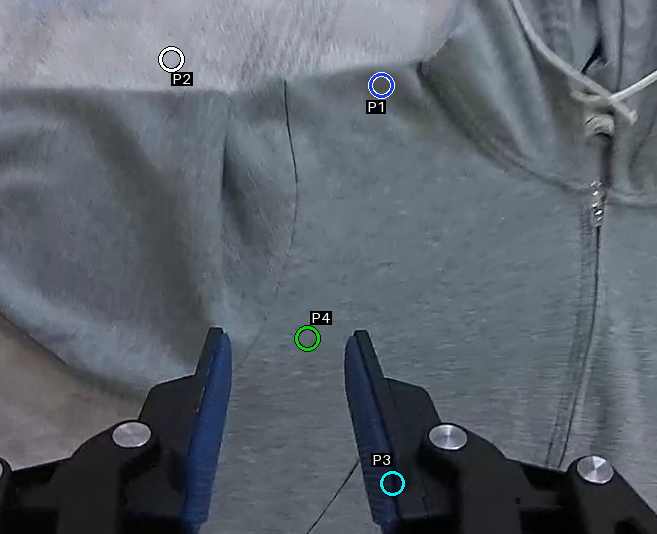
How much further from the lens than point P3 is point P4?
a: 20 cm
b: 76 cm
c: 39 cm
a
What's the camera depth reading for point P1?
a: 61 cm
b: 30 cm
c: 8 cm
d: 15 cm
b
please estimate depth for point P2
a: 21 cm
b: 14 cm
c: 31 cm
c
